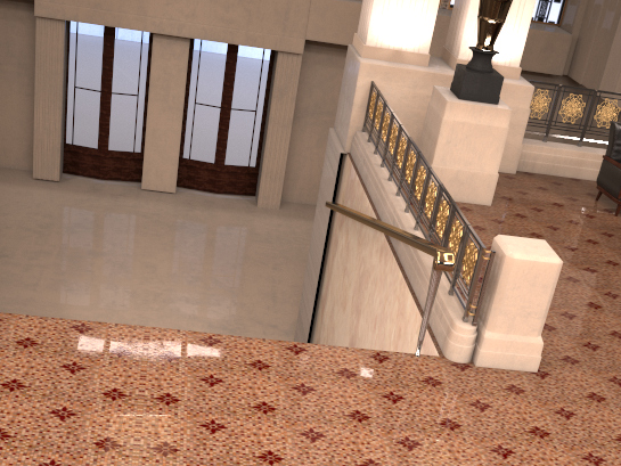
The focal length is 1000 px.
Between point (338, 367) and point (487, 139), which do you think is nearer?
point (338, 367)

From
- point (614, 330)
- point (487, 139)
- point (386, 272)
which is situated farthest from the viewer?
point (487, 139)

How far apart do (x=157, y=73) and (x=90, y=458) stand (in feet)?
44.1

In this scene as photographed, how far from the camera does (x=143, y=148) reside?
1864cm

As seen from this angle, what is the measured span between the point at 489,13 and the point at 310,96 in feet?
29.0

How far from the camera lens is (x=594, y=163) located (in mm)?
11977

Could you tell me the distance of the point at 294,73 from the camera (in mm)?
17958

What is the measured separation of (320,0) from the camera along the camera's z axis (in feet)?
57.5

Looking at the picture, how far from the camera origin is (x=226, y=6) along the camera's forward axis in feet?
57.1

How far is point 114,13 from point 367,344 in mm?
9961

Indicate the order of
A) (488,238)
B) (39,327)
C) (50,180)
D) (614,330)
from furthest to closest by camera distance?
(50,180), (488,238), (614,330), (39,327)

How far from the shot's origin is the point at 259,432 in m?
5.54

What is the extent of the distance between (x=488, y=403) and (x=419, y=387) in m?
0.44

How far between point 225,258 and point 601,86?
268 inches

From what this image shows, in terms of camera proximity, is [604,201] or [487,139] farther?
[604,201]

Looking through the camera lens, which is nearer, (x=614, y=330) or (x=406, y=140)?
(x=614, y=330)

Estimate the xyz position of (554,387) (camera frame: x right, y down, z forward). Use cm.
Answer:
(164, 103, 669)

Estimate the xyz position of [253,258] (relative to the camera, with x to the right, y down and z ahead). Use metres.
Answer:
(-0.91, 0.41, 16.31)

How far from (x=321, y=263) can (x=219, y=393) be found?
7139 millimetres

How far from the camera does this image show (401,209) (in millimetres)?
8986

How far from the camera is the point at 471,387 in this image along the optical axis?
649 centimetres

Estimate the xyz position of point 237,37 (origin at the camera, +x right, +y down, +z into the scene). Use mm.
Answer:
(-1216, -3182, 17547)

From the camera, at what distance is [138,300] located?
46.3ft
